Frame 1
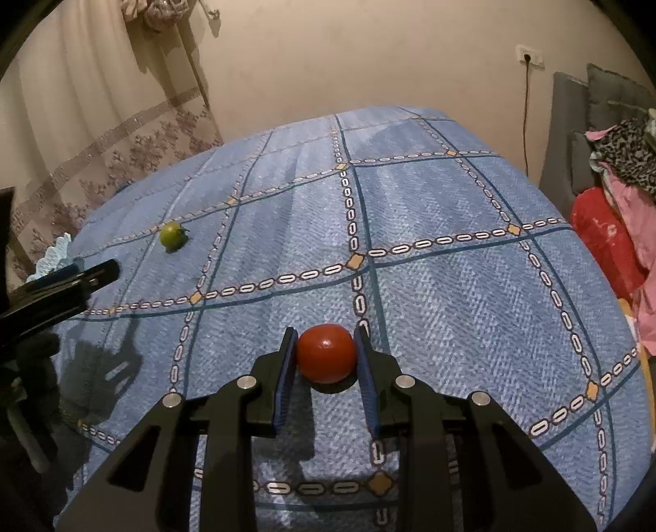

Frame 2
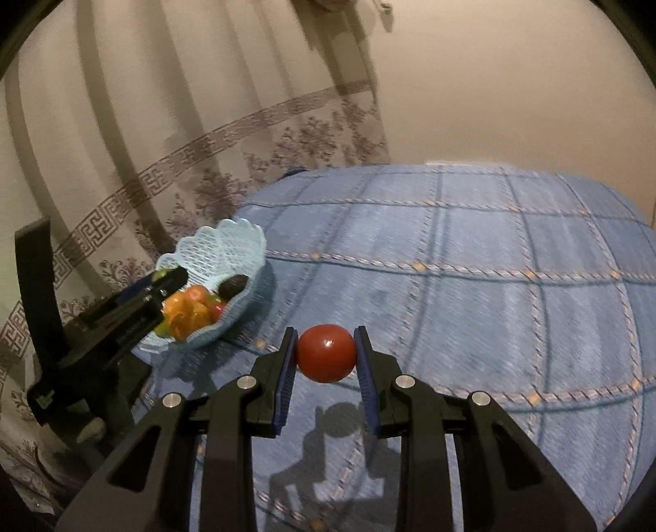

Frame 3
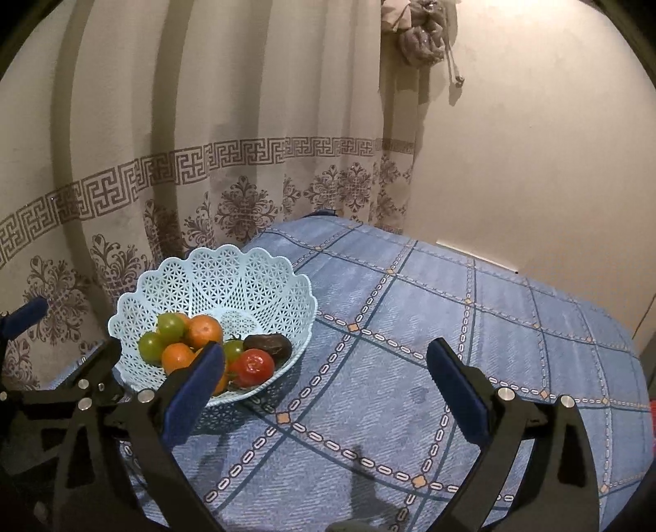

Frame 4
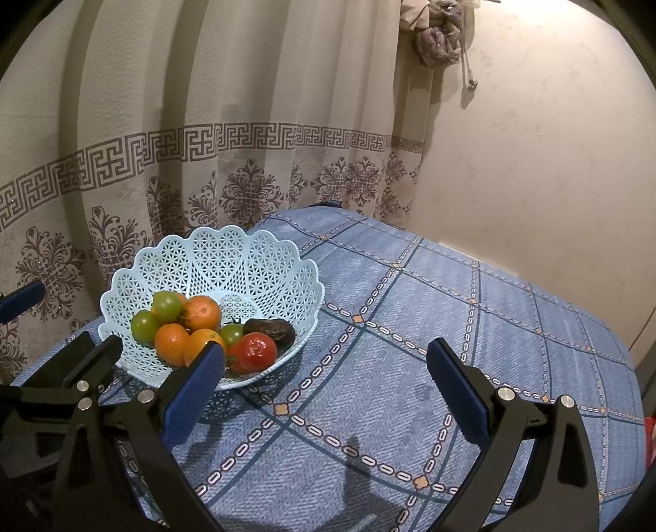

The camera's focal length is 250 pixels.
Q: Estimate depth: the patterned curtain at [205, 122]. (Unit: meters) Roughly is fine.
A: 0.25 m
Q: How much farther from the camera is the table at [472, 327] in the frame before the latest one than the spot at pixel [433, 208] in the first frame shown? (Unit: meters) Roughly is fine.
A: 0.10 m
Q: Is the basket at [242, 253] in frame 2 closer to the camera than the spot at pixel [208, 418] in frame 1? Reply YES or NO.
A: NO
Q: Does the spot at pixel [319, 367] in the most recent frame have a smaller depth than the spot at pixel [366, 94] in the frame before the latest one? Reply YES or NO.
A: YES
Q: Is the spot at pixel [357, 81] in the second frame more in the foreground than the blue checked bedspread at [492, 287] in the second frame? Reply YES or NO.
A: NO
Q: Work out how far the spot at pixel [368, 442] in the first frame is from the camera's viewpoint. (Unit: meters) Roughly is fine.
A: 0.09 m
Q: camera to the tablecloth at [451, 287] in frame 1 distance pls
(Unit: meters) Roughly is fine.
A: 0.13 m
